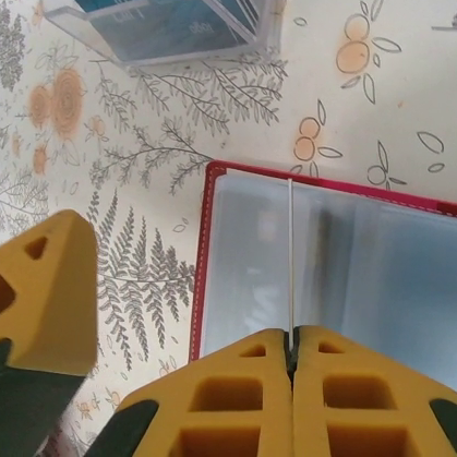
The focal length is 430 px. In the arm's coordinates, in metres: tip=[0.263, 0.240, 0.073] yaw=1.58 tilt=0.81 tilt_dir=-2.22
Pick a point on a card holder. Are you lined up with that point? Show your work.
Card holder: at (431, 283)
Spot straight below the gripper: (396, 304)
Error right in the picture ≈ 0.011 m
Error up in the picture ≈ 0.008 m
Picture right, in the arm's axes = (cos(yaw), sin(yaw)) = (cos(1.58), sin(1.58)) = (-0.009, 1.000)
Picture up, in the arm's axes = (-sin(yaw), cos(yaw)) = (-1.000, -0.009)
Move = error right * picture right + error up * picture up = 0.011 * (-0.009, 1.000) + 0.008 * (-1.000, -0.009) = (-0.008, 0.011) m
Goal = tip + move = (0.263, 0.240) + (-0.008, 0.011) = (0.255, 0.251) m
Length of the move = sqrt((-0.008)^2 + 0.011^2) = 0.014 m
Lined up (within 0.02 m)? 0.014 < 0.02, so yes
